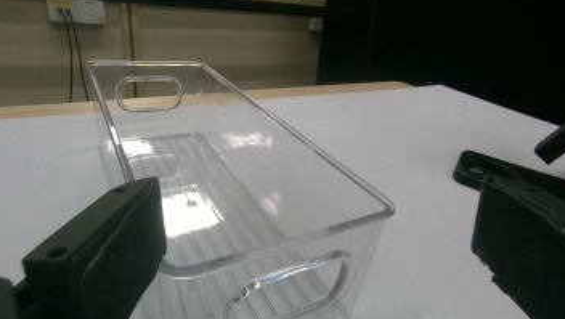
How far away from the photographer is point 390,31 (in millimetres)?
1523

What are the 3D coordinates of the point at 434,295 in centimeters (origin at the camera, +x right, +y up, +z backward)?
(9.1, -8.2, -20.6)

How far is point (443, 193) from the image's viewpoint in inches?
12.60

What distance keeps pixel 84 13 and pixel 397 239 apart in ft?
4.588

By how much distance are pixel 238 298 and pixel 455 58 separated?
53.57 inches

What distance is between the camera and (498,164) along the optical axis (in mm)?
367

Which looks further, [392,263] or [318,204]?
[392,263]

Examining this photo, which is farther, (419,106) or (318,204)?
(419,106)

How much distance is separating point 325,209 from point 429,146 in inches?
11.05

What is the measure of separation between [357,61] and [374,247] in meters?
1.574

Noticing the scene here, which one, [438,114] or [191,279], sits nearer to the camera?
[191,279]

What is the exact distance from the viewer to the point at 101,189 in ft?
0.876

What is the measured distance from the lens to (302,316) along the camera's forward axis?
153 millimetres

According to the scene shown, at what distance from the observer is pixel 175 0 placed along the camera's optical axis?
106.2 centimetres

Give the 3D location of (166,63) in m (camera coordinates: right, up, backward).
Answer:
(-0.106, 0.088, -0.320)

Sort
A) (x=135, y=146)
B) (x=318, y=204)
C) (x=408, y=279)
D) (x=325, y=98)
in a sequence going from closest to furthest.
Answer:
(x=318, y=204), (x=408, y=279), (x=135, y=146), (x=325, y=98)

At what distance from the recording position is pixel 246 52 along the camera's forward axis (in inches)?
68.86

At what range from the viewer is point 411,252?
0.785 ft

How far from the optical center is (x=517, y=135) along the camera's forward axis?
0.497m

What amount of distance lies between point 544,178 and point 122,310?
421mm

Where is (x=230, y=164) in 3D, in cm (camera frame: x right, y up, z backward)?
(-4.5, -0.4, -30.4)

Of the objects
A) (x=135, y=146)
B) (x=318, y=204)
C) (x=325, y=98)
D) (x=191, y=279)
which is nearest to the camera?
(x=191, y=279)

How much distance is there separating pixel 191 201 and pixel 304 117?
0.753 feet
